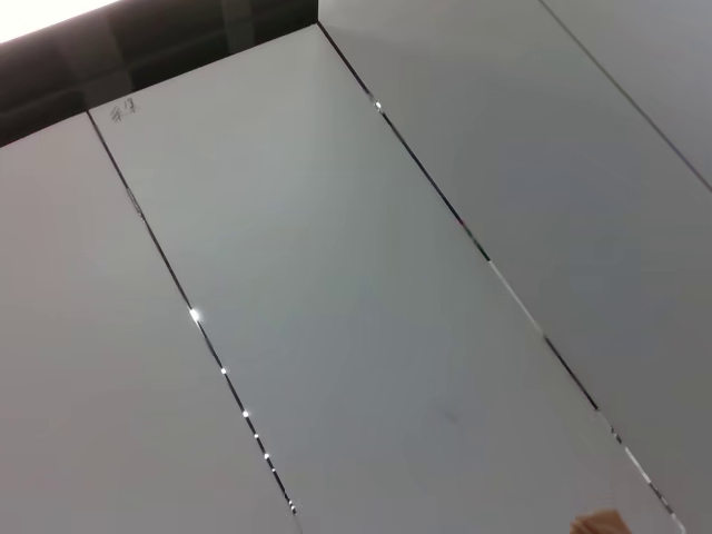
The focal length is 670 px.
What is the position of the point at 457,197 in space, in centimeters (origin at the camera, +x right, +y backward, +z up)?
(14.1, -100.8, 10.6)

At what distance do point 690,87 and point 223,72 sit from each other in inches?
28.52

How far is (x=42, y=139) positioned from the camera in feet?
3.385

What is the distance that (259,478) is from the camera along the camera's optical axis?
0.826 meters

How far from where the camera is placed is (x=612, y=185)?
1.006 metres

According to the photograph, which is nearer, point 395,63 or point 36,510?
point 36,510

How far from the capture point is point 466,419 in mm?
871

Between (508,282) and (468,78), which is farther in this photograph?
(468,78)

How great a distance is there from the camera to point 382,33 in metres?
1.115

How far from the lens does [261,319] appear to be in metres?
0.919

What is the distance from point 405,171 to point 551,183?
0.218 metres

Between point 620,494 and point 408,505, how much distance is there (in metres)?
0.263

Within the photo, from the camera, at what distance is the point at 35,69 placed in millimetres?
2744

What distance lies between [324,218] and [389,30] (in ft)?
1.149

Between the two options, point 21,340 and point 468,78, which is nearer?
point 21,340

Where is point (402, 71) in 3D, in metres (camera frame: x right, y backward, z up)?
(0.063, -1.097, 0.319)

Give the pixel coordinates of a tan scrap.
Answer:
[601, 521]

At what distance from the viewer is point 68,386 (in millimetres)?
866
